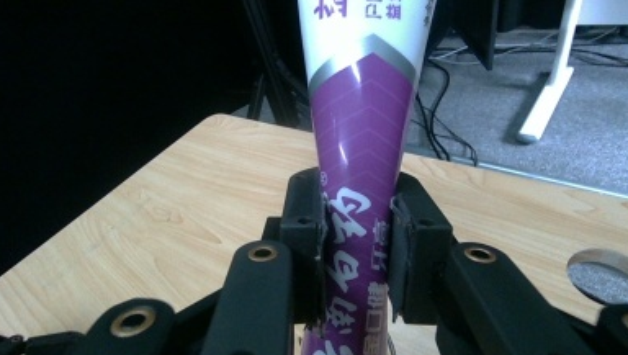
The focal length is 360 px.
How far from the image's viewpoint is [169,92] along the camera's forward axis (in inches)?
43.81

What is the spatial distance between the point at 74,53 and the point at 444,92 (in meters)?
1.362

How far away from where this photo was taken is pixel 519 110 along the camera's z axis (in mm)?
1360

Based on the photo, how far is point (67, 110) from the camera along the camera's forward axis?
862mm

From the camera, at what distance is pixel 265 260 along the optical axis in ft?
0.230

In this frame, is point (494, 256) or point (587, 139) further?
point (587, 139)

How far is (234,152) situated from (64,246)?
238 mm

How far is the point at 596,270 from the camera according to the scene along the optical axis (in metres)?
0.282

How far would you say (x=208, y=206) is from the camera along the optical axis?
16.68 inches

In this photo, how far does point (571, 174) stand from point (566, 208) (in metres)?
0.954

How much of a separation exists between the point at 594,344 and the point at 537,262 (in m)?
0.255

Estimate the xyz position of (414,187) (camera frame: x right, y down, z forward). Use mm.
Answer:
(26, 3, 92)

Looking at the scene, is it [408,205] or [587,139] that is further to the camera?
[587,139]

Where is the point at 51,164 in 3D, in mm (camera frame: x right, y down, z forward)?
(-633, -31, 853)

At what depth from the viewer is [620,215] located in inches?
11.32

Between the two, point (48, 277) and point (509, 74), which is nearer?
point (48, 277)

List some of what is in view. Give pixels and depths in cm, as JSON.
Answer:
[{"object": "tube", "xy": [358, 143], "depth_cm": 8.0}]

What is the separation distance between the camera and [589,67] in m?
1.456
